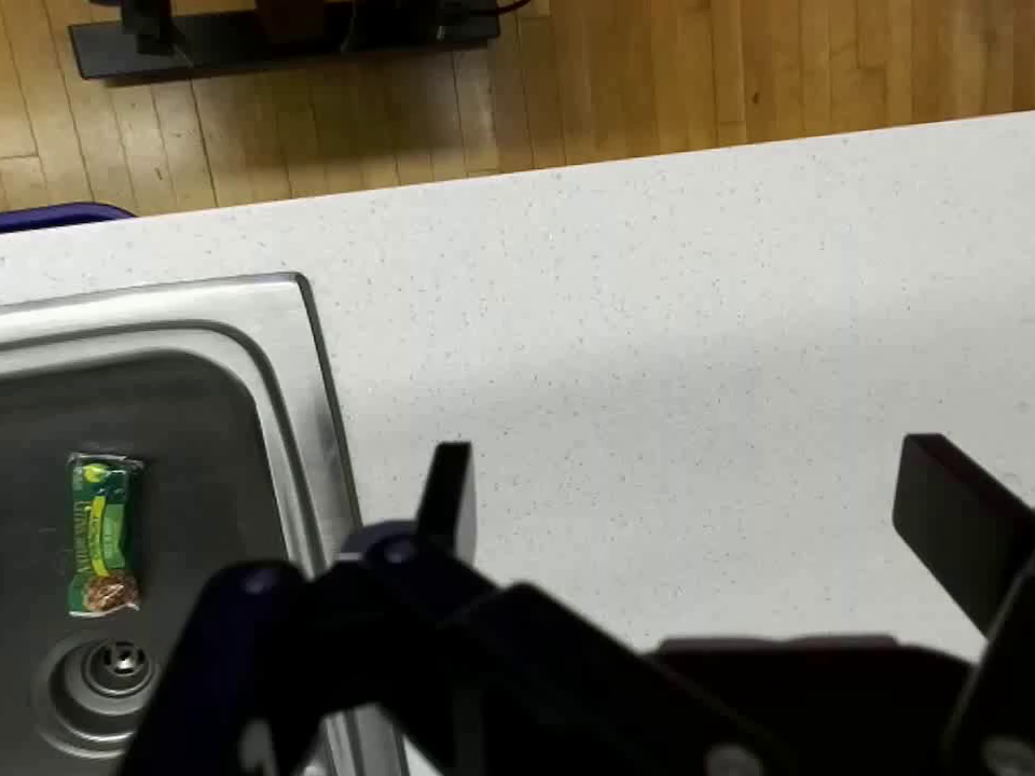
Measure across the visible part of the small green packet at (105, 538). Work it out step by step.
Real size ≈ 12.9 cm
Edges: (104, 616), (107, 454)
Size in pixels = √((107 − 104)² + (616 − 454)²) = 162 px
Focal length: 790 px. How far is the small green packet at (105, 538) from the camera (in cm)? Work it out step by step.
Distance from the camera = focal length × real size / size in pixels = 790 × 12.9 / 162 = 62.9 cm
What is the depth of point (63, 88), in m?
1.167
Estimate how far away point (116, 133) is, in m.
1.197
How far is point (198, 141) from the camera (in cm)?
122.6
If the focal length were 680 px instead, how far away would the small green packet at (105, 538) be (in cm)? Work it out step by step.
Distance from the camera = focal length × real size / size in pixels = 680 × 12.9 / 162 = 54.1 cm
